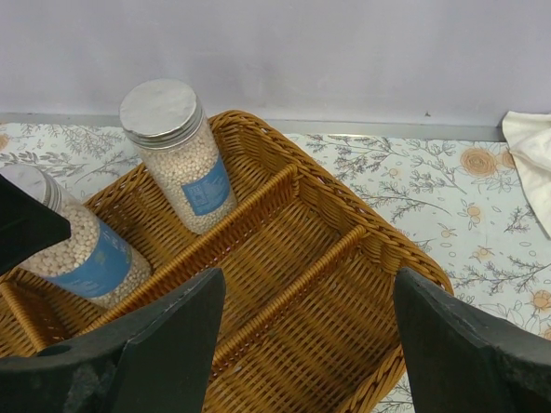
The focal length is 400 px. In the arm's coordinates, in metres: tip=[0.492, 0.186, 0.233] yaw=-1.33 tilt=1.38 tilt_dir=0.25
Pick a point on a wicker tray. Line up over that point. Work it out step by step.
Wicker tray: pixel (292, 326)
Going straight down, the gripper lands at: (319, 375)
Error right in the image ≈ -0.024 m
Error up in the image ≈ 0.042 m
Image right, in the arm's axes = (cos(yaw), sin(yaw)) = (cos(-1.33), sin(-1.33)) = (0.238, -0.971)
Image up, in the arm's axes = (-sin(yaw), cos(yaw)) = (0.971, 0.238)
Move = error right · image right + error up · image up = -0.024 · (0.238, -0.971) + 0.042 · (0.971, 0.238) = (0.035, 0.033) m
Target = tip + move = (0.492, 0.186) + (0.035, 0.033) = (0.527, 0.219) m
Length of the move = √(0.035² + 0.033²) = 0.048 m
Lined up already (within 0.02 m)? 0.048 ≥ 0.02, so no
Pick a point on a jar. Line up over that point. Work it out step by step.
Jar: pixel (161, 112)
Going straight down, the gripper lands at: (319, 375)
Error right in the image ≈ -0.106 m
Error up in the image ≈ 0.151 m
Image right, in the arm's axes = (cos(yaw), sin(yaw)) = (cos(-1.33), sin(-1.33)) = (0.238, -0.971)
Image up, in the arm's axes = (-sin(yaw), cos(yaw)) = (0.971, 0.238)
Move = error right · image right + error up · image up = -0.106 · (0.238, -0.971) + 0.151 · (0.971, 0.238) = (0.121, 0.139) m
Target = tip + move = (0.492, 0.186) + (0.121, 0.139) = (0.613, 0.325) m
Length of the move = √(0.121² + 0.139²) = 0.184 m
Lined up already (within 0.02 m)? 0.184 ≥ 0.02, so no
